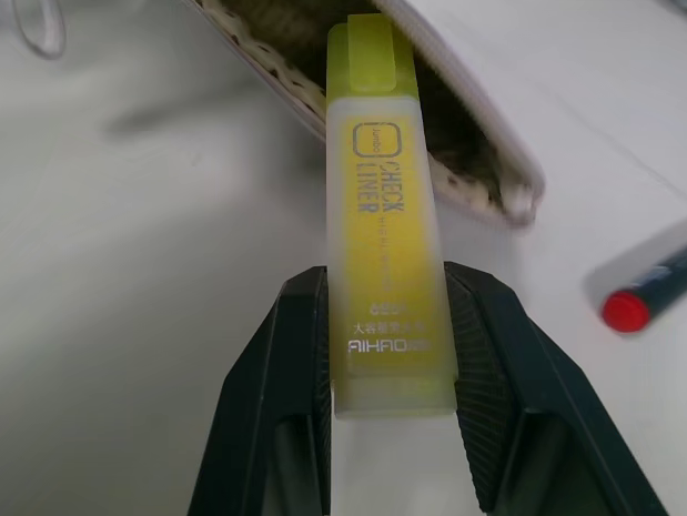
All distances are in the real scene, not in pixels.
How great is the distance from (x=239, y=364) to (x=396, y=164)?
0.059 metres

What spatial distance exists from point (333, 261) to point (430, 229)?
22 millimetres

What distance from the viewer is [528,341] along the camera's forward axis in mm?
67

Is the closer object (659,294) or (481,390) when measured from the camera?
(481,390)

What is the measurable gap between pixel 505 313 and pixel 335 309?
3.1 centimetres

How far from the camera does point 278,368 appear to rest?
64 mm

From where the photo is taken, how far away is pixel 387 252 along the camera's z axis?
0.091m

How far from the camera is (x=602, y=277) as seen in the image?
0.208m

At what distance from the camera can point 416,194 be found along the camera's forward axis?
0.098 meters

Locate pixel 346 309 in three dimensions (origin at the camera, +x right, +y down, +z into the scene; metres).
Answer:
(0.001, 0.010, 0.085)

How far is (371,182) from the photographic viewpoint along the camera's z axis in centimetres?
10.0

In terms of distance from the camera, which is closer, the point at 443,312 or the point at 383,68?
the point at 443,312

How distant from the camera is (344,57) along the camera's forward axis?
0.119 m

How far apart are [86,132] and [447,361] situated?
0.588 ft

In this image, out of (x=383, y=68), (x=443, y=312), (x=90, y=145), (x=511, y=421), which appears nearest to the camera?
(x=511, y=421)

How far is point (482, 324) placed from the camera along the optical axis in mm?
71

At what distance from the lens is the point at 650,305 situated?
0.590 feet

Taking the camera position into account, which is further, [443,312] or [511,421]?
[443,312]

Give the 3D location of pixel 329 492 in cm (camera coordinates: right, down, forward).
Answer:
(-0.2, 3.8, 7.0)

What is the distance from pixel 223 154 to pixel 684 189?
0.936ft

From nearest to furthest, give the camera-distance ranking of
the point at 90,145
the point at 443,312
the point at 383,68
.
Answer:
the point at 443,312 < the point at 383,68 < the point at 90,145

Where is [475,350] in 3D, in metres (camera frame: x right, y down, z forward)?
(0.021, 0.015, 0.071)

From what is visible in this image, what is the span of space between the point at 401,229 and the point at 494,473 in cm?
4.9
